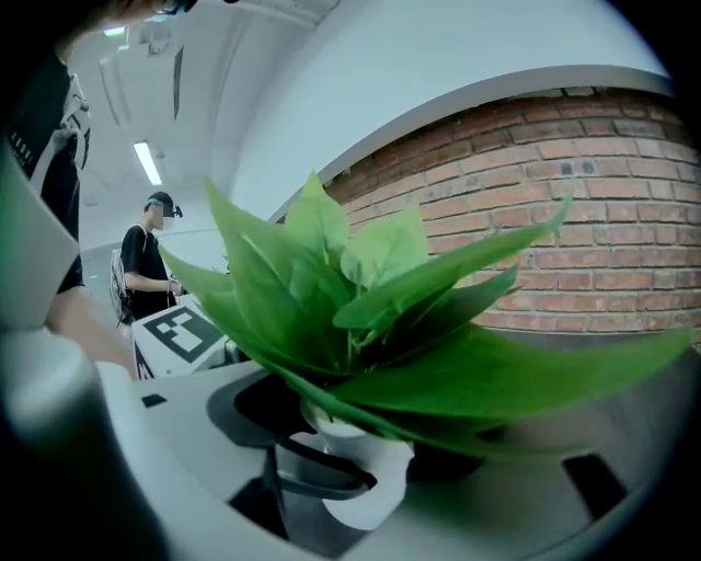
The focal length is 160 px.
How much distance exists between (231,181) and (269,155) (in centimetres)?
158.3

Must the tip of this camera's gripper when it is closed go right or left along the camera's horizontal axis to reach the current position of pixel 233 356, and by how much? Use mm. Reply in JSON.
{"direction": "left", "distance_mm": 88}

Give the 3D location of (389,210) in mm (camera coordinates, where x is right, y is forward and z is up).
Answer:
(152, 622, 262)

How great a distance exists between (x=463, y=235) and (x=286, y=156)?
1083 millimetres

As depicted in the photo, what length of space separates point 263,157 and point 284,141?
1.485 ft

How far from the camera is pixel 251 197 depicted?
148.6 centimetres

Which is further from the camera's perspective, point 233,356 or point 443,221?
point 443,221

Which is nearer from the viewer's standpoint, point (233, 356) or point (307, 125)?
point (233, 356)

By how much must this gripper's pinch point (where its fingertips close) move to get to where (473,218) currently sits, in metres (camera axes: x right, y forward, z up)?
(0.375, 0.308, 0.228)

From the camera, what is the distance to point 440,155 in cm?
43.2

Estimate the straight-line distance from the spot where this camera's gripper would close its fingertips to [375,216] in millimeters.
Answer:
657

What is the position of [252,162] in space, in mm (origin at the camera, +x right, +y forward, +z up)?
(-1037, 1379, 1199)

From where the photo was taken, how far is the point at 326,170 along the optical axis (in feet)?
2.194

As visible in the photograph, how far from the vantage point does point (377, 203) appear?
0.654 m

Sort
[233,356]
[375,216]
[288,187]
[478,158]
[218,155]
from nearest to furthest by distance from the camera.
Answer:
[233,356] < [478,158] < [375,216] < [288,187] < [218,155]

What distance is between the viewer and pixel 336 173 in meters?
0.714

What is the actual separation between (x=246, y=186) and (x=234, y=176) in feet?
2.736

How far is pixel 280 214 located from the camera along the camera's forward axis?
3.872ft

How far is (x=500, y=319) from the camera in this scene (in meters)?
0.398

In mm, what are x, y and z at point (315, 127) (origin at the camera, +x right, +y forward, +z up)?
(-173, 639, 733)

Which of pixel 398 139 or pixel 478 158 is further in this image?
pixel 398 139

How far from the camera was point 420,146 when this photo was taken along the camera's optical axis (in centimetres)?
47.0

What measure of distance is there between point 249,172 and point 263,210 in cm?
73.4

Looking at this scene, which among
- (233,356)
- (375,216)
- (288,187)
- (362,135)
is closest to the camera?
(233,356)

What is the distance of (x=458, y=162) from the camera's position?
15.85 inches

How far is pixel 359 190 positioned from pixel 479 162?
0.489 metres
